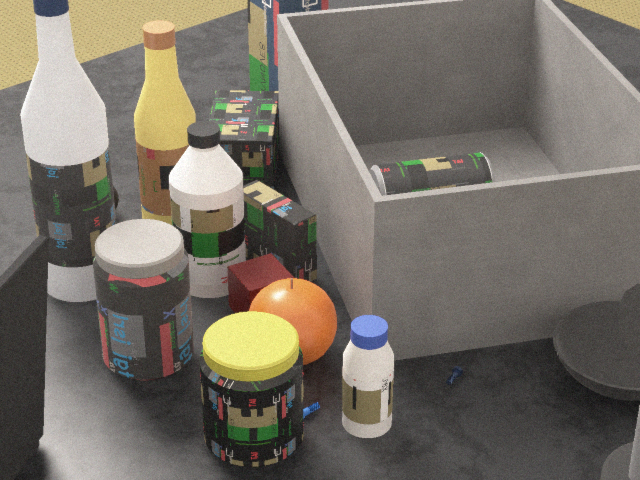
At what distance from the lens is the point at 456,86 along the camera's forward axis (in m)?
1.541

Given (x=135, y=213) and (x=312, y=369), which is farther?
(x=135, y=213)

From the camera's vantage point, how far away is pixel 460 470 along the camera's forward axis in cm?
109.9

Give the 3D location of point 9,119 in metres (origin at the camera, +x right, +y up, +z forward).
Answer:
(-0.370, 0.144, 1.613)

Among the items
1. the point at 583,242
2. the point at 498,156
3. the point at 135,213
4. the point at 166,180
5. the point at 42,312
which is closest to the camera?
the point at 42,312

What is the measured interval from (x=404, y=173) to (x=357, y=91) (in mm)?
180

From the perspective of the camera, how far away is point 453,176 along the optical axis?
1.376 m

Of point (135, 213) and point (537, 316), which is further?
point (135, 213)

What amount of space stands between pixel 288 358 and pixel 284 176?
47.1 cm

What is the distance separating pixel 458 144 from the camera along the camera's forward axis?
5.102 feet

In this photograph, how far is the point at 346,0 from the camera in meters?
1.918

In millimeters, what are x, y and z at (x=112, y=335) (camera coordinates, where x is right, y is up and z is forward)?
(-180, -83, 1173)

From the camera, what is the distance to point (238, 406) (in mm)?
1061

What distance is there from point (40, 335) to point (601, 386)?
0.465m

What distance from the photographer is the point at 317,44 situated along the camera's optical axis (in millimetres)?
1473

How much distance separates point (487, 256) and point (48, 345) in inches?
16.05

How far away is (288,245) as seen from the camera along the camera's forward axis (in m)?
1.296

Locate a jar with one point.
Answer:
[252, 389]
